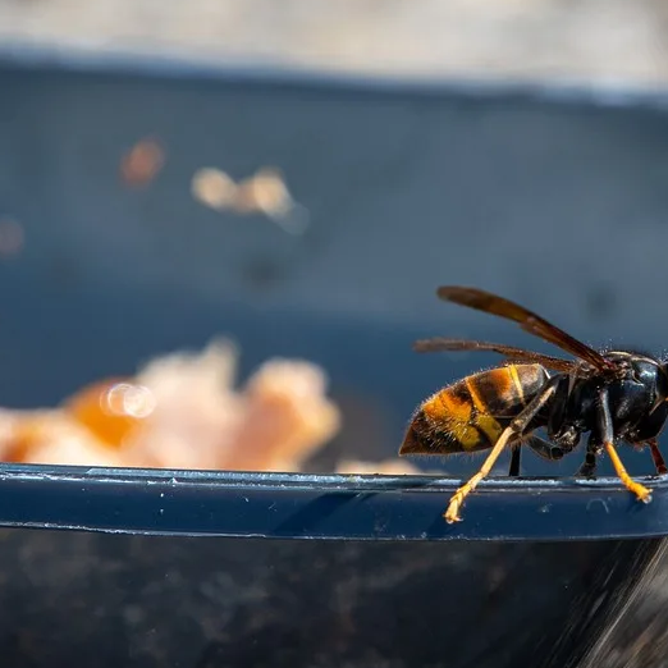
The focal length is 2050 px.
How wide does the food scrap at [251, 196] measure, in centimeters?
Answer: 0.4 cm.
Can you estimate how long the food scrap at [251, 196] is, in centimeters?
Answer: 1.1 cm.
